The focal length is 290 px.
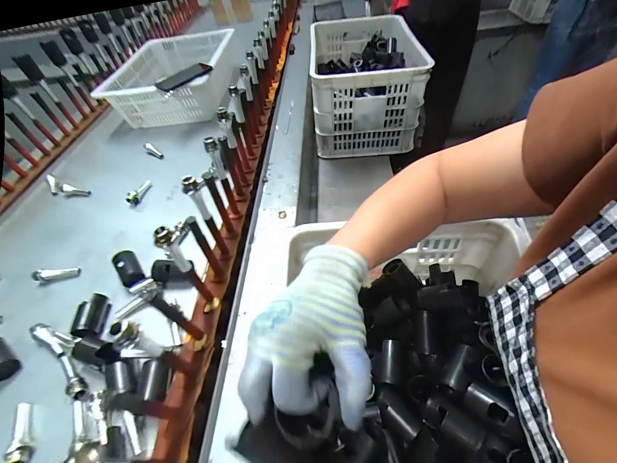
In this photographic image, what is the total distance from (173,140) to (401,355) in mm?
790

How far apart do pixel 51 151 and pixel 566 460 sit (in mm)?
1097

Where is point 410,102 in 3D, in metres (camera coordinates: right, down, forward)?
(0.304, -0.382, 0.847)

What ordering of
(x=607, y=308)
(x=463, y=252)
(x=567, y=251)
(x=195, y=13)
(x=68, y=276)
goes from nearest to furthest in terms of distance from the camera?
(x=607, y=308), (x=567, y=251), (x=463, y=252), (x=68, y=276), (x=195, y=13)

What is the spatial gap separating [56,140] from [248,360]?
928mm

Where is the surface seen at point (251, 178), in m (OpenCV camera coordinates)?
(-0.135, -0.126, 0.677)

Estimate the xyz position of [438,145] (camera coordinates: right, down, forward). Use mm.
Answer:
(798, -526, 1754)

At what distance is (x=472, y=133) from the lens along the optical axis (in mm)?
1782

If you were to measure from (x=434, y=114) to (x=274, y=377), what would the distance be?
1.729 metres

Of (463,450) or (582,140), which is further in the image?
(463,450)

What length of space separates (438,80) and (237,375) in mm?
1528

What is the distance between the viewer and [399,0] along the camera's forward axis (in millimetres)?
1203

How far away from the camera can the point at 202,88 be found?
74.4cm

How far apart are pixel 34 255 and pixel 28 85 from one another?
0.439 m

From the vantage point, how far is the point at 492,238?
0.434 m

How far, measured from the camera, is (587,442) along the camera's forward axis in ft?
0.571

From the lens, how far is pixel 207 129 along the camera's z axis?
76.9cm

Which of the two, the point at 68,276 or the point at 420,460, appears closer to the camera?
the point at 420,460

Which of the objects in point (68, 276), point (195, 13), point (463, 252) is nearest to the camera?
point (463, 252)

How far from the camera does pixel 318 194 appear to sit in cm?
86.1

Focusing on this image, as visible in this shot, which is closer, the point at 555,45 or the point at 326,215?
the point at 326,215

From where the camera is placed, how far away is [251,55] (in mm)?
679

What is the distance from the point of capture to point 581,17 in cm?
119.9
